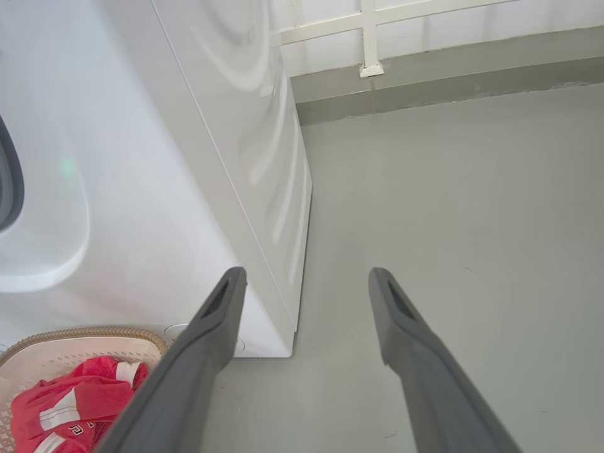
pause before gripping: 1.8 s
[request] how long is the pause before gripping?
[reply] 1.8 s
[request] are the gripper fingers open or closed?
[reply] open
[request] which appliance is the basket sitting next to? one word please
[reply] washer
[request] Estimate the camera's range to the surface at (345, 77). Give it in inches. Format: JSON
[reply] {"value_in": 41.5}
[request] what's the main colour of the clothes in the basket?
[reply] red
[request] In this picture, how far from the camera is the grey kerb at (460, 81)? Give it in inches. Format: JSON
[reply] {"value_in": 35.5}
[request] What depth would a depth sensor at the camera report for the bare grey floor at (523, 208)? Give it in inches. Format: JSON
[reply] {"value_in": 22.9}
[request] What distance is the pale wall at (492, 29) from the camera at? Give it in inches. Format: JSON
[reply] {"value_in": 40.3}
